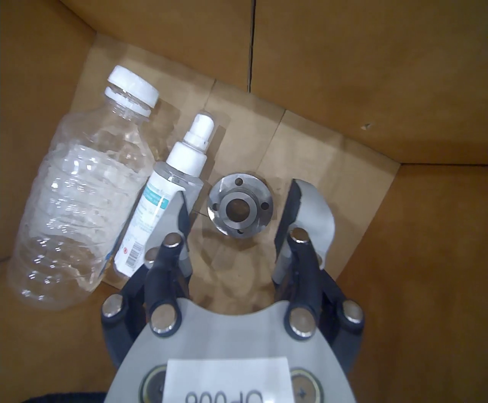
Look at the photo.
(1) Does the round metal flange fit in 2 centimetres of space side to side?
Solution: no
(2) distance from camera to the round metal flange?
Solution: approx. 15.2 centimetres
